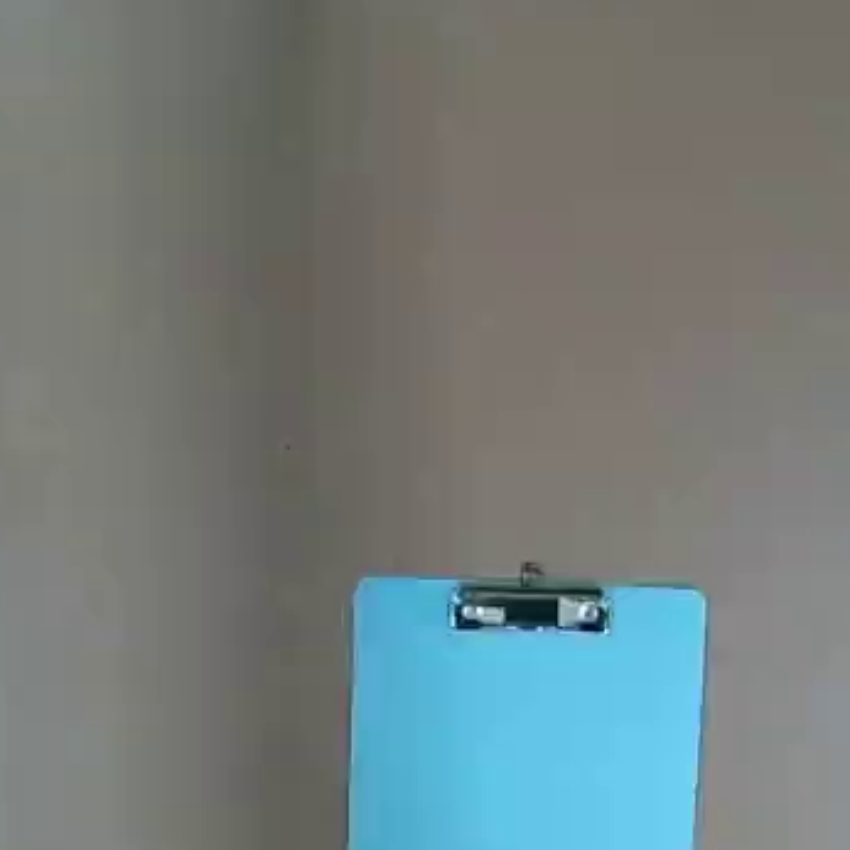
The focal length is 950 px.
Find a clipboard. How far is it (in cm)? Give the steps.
Location: (526, 723)
Edges: (349, 805), (692, 815)
Apparent size = √((692 − 349)² + (815 − 805)²) = 343 px
Physical size ≈ 22.0 cm
Depth = focal length × physical size / apparent size = 950 × 22.0 / 343 = 60.9 cm
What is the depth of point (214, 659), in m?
0.597
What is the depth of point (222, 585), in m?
0.595
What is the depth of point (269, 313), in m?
0.585
